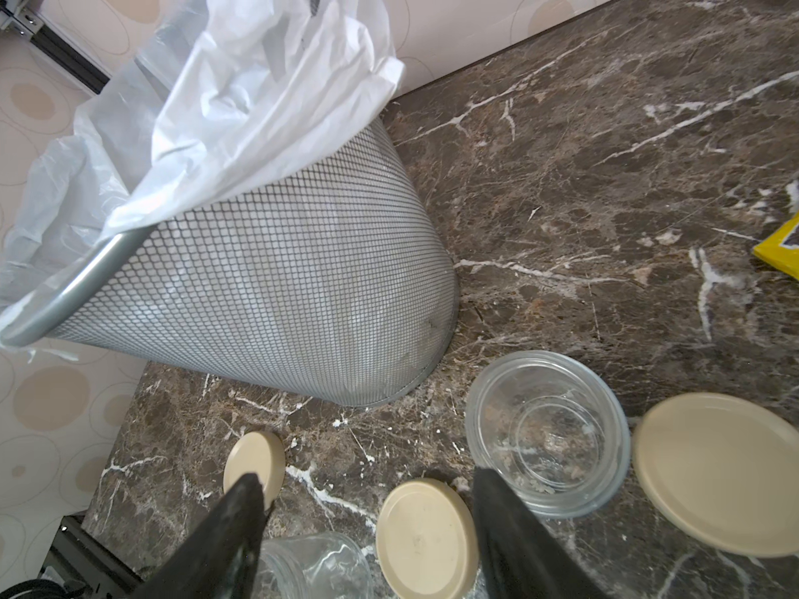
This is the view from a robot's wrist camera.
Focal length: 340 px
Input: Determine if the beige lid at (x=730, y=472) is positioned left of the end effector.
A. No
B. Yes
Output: A
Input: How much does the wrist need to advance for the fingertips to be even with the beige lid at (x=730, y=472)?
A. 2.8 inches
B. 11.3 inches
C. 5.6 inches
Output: A
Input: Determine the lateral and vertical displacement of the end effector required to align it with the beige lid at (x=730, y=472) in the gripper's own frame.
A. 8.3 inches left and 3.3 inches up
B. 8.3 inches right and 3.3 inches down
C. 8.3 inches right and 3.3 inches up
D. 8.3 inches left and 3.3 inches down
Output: B
